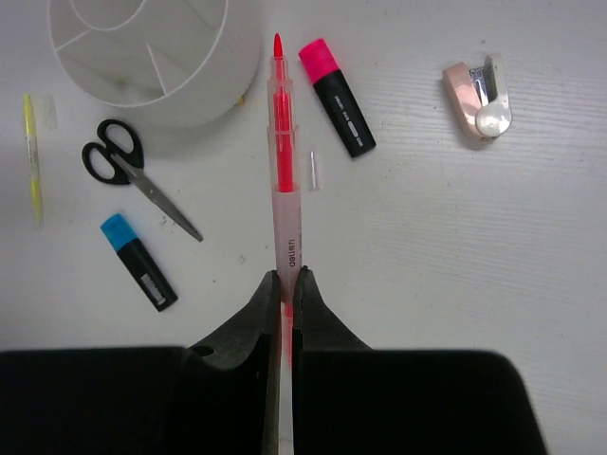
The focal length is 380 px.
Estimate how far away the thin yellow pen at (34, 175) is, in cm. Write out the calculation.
Actual span ~ 14.4 cm
Edge pixels: (27, 94), (39, 227)
Span in pixels = sqrt((39 - 27)**2 + (227 - 94)**2) = 134 px
Distance from the camera = focal length * actual span / span in pixels = 380 * 14.4 / 134 = 40.8 cm
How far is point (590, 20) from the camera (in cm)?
29.0
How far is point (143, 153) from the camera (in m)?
0.37
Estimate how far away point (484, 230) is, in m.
0.31
